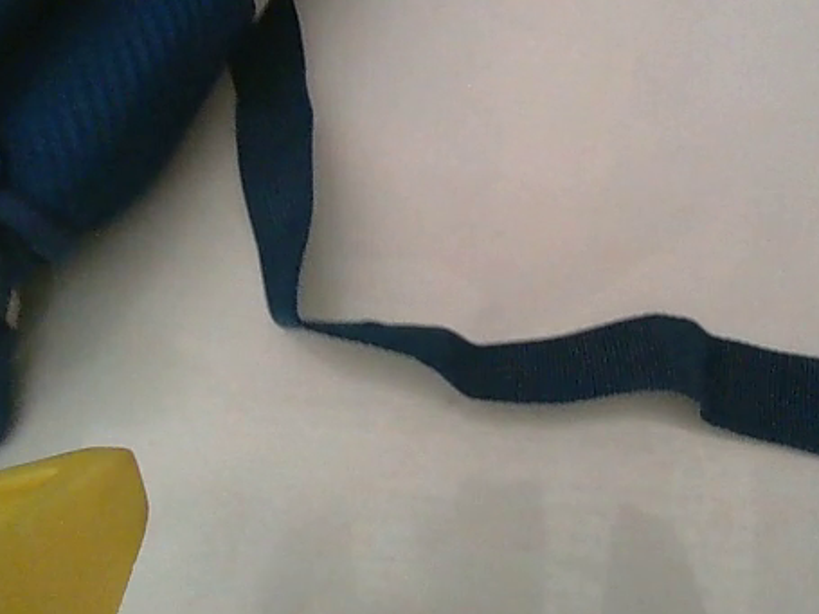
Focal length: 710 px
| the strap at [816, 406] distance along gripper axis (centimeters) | 6.9 |
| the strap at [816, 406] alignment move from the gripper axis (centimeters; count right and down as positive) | (+8.0, +4.4) |
